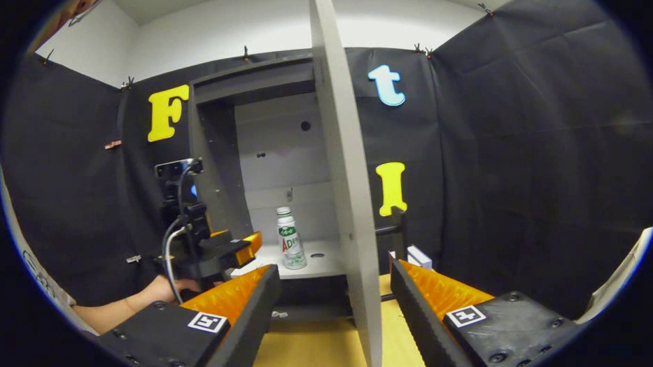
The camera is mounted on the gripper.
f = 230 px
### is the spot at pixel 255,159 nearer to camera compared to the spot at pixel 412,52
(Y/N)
Y

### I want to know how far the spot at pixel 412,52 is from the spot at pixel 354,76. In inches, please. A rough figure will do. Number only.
17

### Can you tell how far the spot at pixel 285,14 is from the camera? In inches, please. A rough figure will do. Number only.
35

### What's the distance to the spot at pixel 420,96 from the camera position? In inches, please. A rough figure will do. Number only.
39

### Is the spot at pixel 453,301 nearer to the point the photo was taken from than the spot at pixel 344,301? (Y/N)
Y

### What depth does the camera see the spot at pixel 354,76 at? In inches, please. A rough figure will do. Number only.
38

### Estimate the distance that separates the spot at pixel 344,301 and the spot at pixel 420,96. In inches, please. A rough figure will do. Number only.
44

